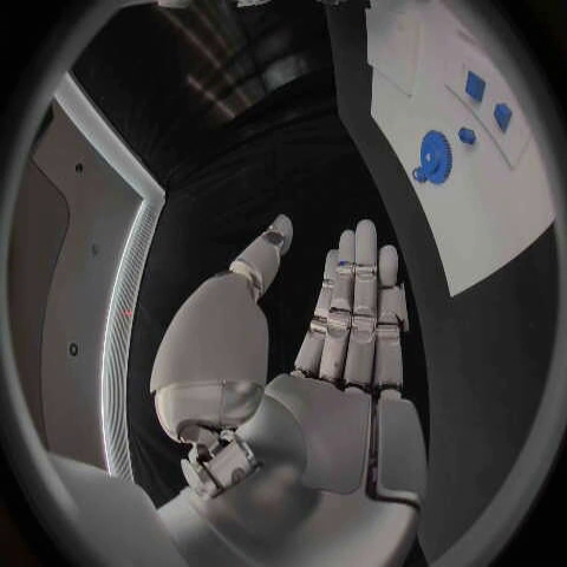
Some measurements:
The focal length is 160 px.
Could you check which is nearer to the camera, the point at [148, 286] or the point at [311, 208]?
The point at [311, 208], it seems.

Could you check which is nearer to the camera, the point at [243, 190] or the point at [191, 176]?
The point at [243, 190], it seems.

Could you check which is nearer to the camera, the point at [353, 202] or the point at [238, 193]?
The point at [353, 202], it seems.

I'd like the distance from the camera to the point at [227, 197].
Approximately 87.5 cm.

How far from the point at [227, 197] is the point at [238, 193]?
About 7.7 cm.

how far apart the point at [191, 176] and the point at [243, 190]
Straight line: 72.7 cm.

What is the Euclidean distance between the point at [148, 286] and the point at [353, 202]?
Close to 143.4 cm.

